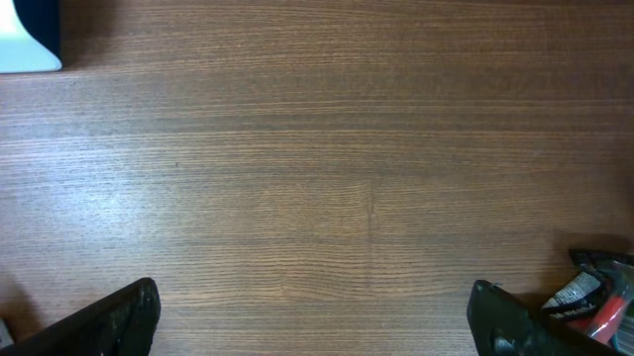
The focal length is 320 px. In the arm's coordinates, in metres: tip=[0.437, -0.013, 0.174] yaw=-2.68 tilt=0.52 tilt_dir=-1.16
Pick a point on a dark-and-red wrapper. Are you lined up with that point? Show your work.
Dark-and-red wrapper: at (594, 296)
Spot straight below the gripper: (308, 236)
Error right in the image ≈ 0.244 m
Error up in the image ≈ -0.048 m
Image right, in the arm's axes = (cos(yaw), sin(yaw)) = (cos(-2.68), sin(-2.68)) = (-0.895, -0.445)
Image up, in the arm's axes = (-sin(yaw), cos(yaw)) = (0.445, -0.895)
Move = error right · image right + error up · image up = 0.244 · (-0.895, -0.445) + (-0.048) · (0.445, -0.895) = (-0.240, -0.066) m
Target = tip + move = (0.437, -0.013) + (-0.240, -0.066) = (0.197, -0.079) m
Distance to move = √((-0.240)² + (-0.066)²) = 0.249 m
Lined up (within 0.02 m)? 0.249 ≥ 0.02, so no
